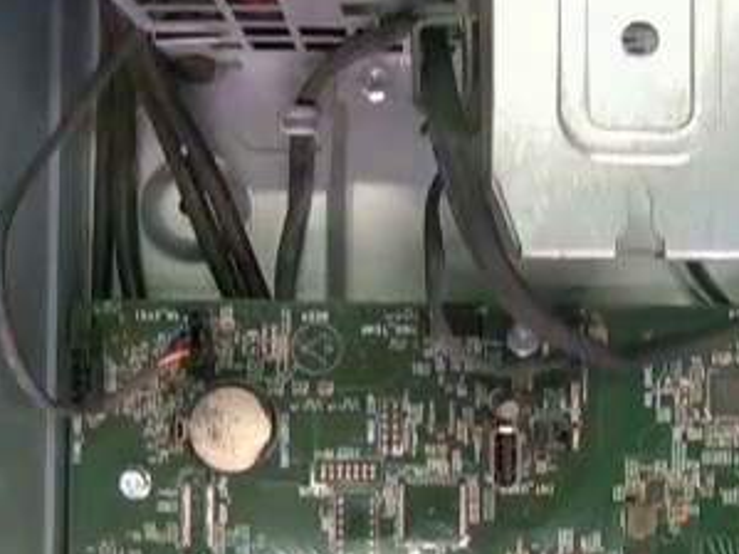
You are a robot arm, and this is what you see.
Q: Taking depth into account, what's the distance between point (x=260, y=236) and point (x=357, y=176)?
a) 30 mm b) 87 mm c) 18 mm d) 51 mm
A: a
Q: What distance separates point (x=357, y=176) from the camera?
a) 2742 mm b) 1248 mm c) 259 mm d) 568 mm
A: c
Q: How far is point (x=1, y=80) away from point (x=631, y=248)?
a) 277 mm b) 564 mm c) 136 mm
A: c
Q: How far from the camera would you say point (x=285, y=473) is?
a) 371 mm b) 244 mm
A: b
